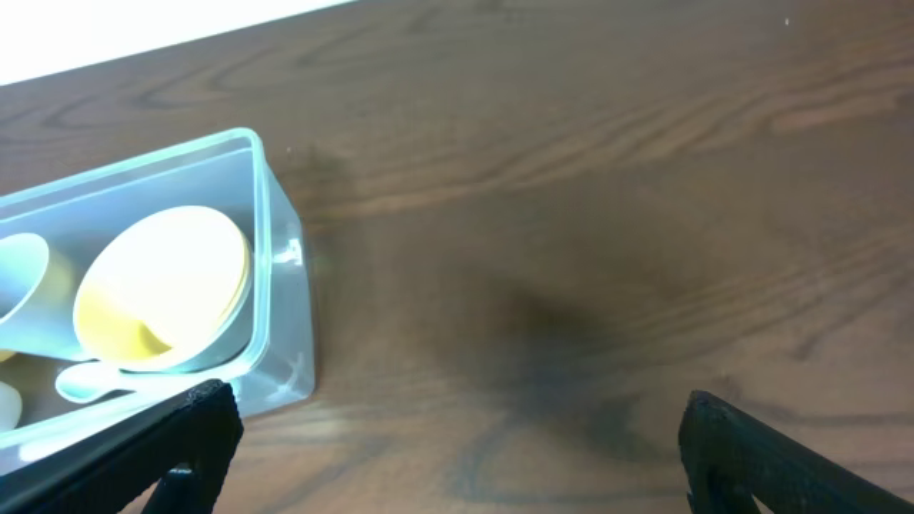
Query: Robot, is the yellow bowl @ (166, 283) under 500 mm from your finger tips? (yes/no)
Result: Yes
